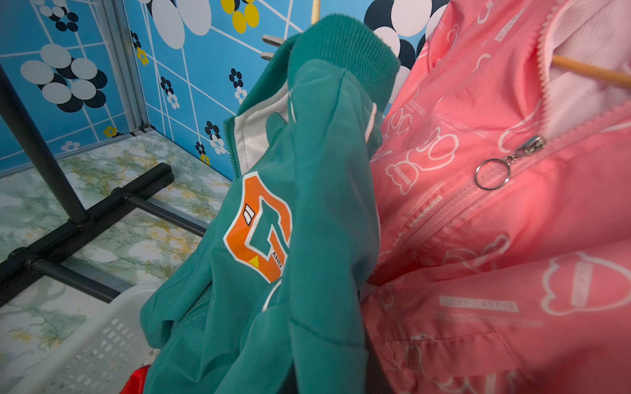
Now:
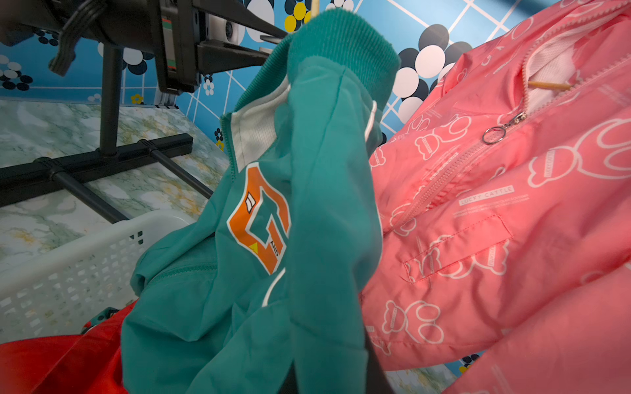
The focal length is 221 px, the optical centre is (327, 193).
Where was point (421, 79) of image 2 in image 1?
[402, 39]
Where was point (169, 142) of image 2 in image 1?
[145, 181]
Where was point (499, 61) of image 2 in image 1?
[504, 15]
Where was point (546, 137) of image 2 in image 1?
[582, 192]
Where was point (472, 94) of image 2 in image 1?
[460, 89]
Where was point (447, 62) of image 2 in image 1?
[434, 9]
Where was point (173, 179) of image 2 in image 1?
[158, 220]
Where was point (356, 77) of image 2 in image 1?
moved
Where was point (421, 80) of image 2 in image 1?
[403, 40]
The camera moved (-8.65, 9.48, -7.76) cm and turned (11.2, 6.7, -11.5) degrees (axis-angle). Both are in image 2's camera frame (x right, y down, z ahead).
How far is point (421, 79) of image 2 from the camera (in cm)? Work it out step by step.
In image 1: (402, 39)
Lens distortion: small, but non-square pixels can throw off triangulation
Estimated depth ≈ 46.0 cm
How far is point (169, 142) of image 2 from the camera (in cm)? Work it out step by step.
In image 1: (145, 181)
Lens distortion: small
With the camera's turn undone = (145, 181) rotated by (-11.2, -6.7, 11.5) degrees = (101, 182)
Parallax in x = 101 - 169 = -68 px
Pixels from centre = 101 - 327 = -226 px
Depth = (focal length · move right - pixels from centre · move ahead) / parallax = (221 · (-8.65) - (-226) · (-7.76)) / (-68) = (-1911.65 - 1753.76) / (-68) = -3665.41 / (-68) = 53.9 cm
